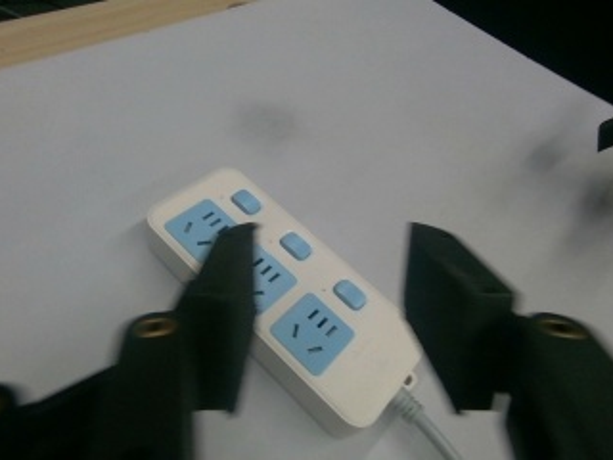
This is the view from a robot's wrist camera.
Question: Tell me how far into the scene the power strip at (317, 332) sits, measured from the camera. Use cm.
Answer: around 22 cm

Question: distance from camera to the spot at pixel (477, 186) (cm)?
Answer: around 36 cm

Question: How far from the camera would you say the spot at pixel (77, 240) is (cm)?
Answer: around 25 cm

